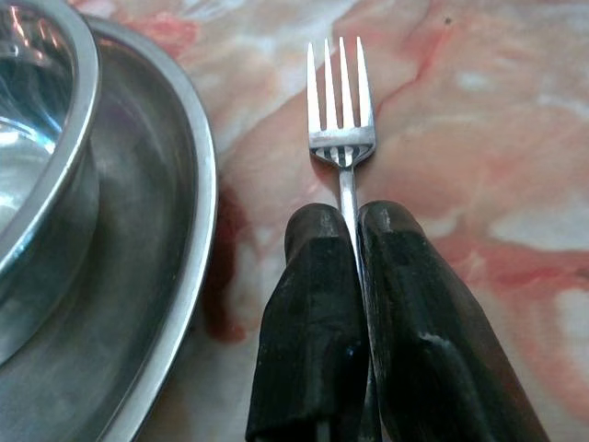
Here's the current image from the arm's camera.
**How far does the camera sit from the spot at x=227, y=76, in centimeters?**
That's 15.6 cm.

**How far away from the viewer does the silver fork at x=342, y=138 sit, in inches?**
5.1 in or so.

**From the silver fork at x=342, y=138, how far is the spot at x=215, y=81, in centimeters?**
Approximately 6.3 cm.

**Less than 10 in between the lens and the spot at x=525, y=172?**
yep

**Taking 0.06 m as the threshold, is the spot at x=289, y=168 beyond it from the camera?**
yep

